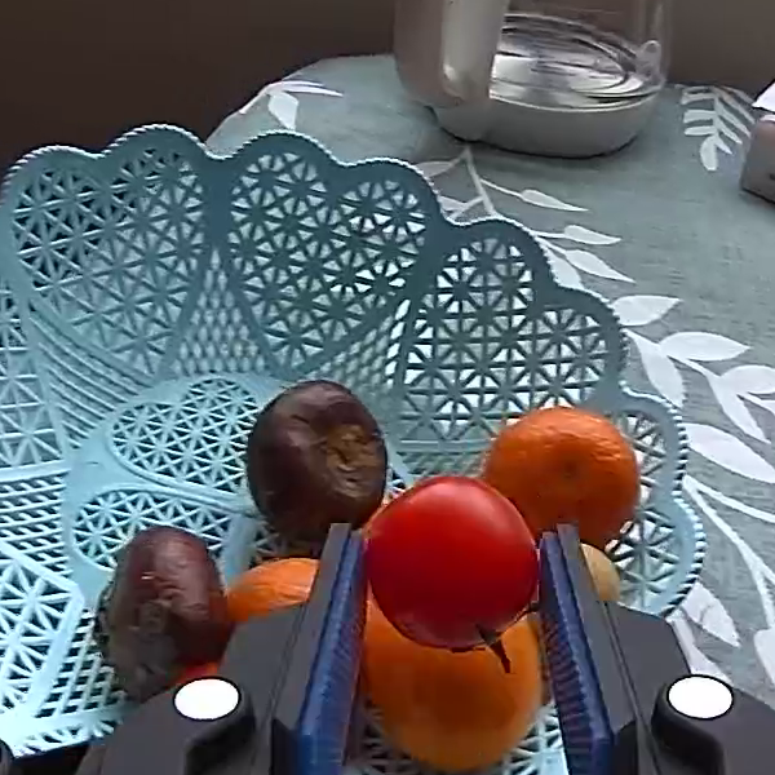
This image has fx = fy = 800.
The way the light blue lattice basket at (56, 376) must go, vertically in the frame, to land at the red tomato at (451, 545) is down.
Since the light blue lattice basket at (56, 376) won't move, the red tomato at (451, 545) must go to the left in the image to meet it.
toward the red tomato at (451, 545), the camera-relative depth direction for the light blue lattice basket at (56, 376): closer
